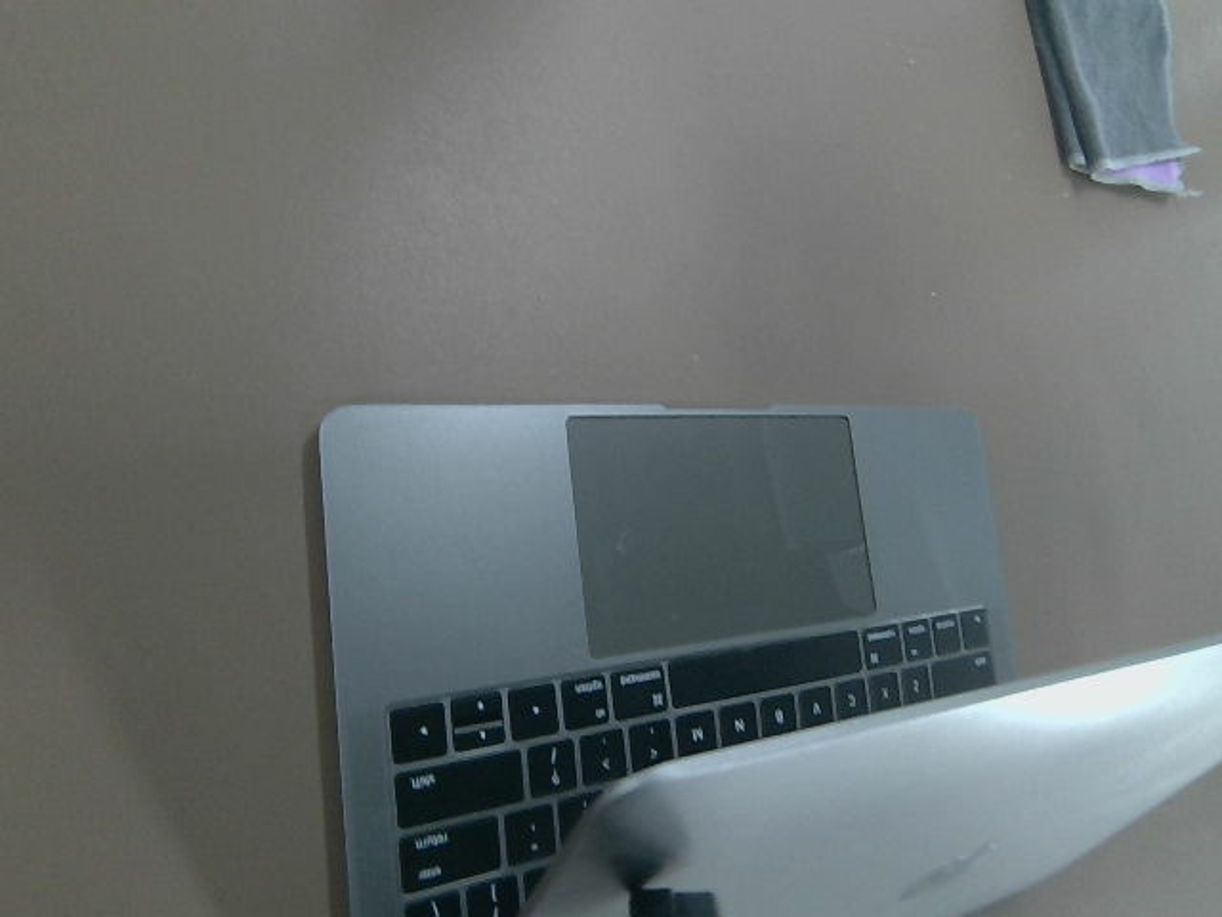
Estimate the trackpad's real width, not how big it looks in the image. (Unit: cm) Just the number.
8.5
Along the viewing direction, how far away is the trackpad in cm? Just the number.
33.8
